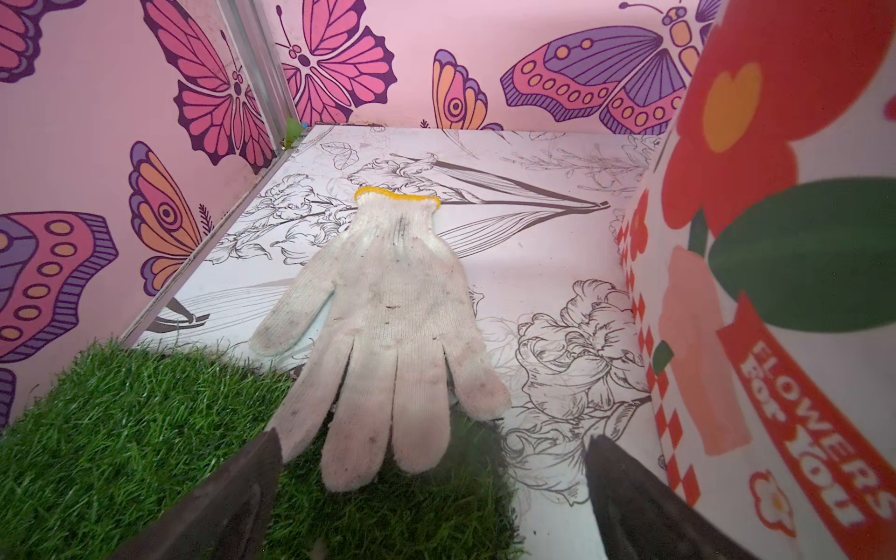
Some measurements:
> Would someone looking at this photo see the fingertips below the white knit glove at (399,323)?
yes
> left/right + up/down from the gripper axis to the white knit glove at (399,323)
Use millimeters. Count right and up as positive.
[-18, -31]
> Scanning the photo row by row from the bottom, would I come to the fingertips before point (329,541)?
no
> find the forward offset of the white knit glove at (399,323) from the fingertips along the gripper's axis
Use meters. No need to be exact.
0.11
